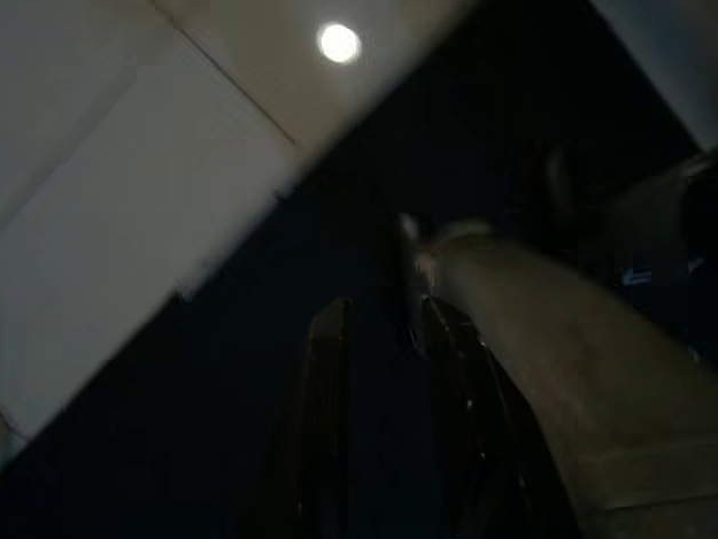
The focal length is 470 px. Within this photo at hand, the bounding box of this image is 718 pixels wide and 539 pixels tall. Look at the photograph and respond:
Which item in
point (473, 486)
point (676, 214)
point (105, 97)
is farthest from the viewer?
point (105, 97)

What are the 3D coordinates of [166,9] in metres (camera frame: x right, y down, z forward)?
(-0.241, -0.324, 0.575)

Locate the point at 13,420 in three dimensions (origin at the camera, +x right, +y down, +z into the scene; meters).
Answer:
(-0.439, 0.191, 0.590)

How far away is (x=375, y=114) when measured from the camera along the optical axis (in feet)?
1.98

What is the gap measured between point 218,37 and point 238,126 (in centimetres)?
11.3

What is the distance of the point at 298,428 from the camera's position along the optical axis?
71mm

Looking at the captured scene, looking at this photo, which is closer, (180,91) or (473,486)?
(473,486)

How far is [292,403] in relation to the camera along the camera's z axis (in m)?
0.08

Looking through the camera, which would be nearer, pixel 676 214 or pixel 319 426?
pixel 319 426

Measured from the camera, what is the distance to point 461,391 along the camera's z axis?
3.15 inches

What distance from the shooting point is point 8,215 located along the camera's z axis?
0.58 metres

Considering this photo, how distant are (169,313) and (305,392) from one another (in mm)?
584

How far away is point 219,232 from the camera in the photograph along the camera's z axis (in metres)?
0.60

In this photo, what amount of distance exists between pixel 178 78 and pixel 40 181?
8.51 inches

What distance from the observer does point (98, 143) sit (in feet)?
1.92

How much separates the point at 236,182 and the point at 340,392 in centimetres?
55.8

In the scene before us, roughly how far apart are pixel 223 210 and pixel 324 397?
55.8 cm

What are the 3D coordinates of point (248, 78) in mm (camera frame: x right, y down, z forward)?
(-141, -244, 591)

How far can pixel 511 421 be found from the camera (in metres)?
0.07

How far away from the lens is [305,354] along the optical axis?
88 mm

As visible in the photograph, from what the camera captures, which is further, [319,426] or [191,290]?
[191,290]

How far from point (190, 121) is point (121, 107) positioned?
0.09 metres

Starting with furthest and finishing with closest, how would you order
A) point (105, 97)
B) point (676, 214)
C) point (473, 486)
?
point (105, 97) → point (676, 214) → point (473, 486)
